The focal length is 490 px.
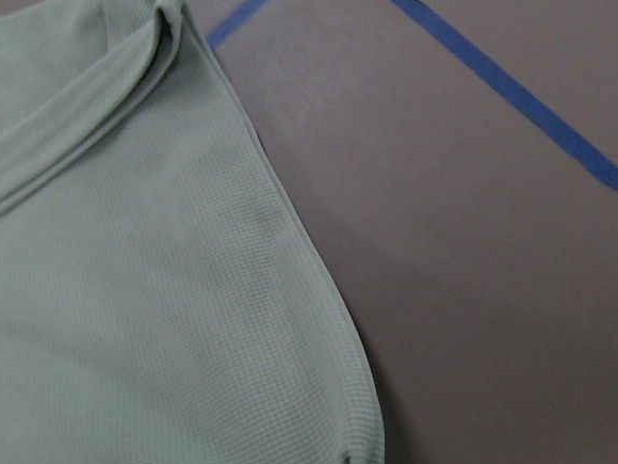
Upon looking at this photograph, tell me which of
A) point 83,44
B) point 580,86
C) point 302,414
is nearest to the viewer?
point 302,414

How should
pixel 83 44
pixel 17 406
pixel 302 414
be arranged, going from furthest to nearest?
1. pixel 83 44
2. pixel 17 406
3. pixel 302 414

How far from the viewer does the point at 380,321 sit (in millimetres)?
220

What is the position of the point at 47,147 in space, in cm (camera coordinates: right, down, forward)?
(-14.3, -4.6, 27.1)

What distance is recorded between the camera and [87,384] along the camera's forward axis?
0.778ft

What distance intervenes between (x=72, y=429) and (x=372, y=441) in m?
0.15

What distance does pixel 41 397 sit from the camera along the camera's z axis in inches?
9.56

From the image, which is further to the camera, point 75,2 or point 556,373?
point 75,2

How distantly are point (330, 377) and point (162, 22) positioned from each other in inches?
8.16

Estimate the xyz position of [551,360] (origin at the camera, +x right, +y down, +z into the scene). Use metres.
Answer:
(0.100, 0.053, 0.203)

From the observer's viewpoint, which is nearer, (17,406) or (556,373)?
(556,373)

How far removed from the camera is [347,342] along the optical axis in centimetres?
19.7

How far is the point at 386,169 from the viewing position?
234 mm

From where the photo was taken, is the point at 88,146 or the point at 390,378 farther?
the point at 88,146

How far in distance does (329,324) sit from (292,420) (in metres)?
0.04

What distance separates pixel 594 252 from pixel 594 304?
2.2 cm

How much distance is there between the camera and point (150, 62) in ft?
0.88

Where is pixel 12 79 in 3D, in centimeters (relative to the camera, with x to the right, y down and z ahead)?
(-17.5, -9.0, 29.1)

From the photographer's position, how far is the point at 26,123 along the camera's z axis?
27.7cm

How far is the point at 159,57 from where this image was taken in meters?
0.27

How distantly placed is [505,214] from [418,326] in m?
0.06

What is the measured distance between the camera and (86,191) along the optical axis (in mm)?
265

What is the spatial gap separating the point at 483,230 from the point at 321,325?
8.4 cm
